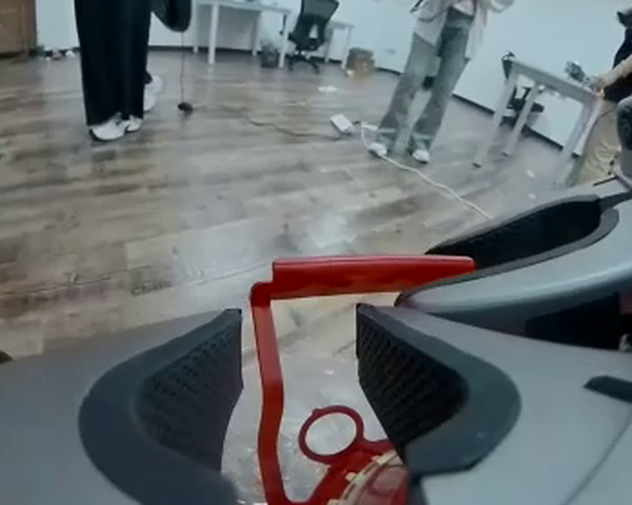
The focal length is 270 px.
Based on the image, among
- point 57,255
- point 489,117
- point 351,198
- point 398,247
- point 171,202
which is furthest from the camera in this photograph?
point 489,117

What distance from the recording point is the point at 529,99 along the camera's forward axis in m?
1.817

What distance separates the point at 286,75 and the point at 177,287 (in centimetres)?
290.1

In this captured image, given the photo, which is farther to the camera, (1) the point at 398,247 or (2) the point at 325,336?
(1) the point at 398,247

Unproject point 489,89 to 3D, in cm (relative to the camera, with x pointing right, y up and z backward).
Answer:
(299.6, 254.1, -369.1)

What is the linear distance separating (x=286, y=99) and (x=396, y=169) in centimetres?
117.8

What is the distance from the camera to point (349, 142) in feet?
5.120

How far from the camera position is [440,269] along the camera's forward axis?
123 mm

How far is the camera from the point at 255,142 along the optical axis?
129.6 cm

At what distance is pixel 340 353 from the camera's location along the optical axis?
647 millimetres

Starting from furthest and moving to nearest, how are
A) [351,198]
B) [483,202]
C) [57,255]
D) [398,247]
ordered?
1. [483,202]
2. [351,198]
3. [398,247]
4. [57,255]

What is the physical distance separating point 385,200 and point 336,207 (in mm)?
256

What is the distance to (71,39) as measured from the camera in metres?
1.928

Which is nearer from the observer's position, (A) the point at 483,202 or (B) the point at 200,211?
(B) the point at 200,211

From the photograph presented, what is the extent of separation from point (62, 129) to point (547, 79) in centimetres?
270.5

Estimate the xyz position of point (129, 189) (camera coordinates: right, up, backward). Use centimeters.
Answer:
(-65.6, 19.1, -84.0)

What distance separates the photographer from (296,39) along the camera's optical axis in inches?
109.22

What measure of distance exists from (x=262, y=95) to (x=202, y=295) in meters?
1.871

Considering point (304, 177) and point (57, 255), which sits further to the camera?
point (304, 177)

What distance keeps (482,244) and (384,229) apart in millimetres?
906

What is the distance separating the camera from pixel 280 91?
2121 mm

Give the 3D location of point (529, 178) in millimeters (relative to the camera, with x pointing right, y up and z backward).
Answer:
(1715, 489, -1871)

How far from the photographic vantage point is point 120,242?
2.271 feet
